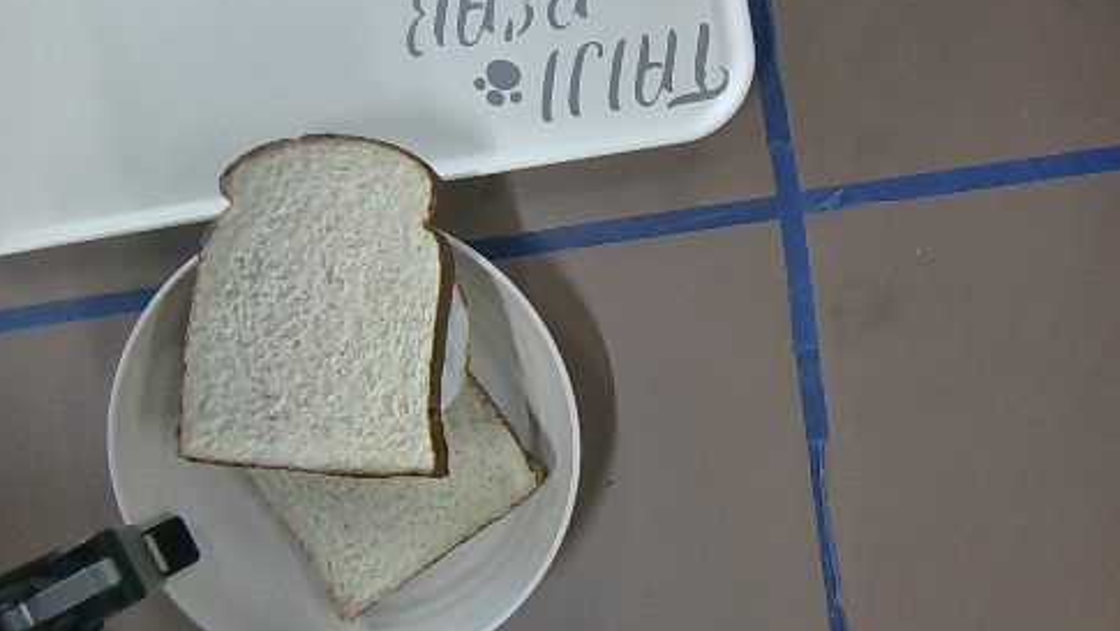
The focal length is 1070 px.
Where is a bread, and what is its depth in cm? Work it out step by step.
Position in the image: (317, 324)
Opposite edges: (312, 469), (321, 136)
Size in the image = √((321 − 312)² + (469 − 136)²) = 333 px
Physical size ≈ 13.3 cm
Depth = focal length × physical size ÷ size in the image = 1070 × 13.3 ÷ 333 = 42.7 cm
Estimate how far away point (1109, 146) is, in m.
0.44
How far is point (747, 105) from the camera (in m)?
0.45
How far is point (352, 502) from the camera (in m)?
0.47
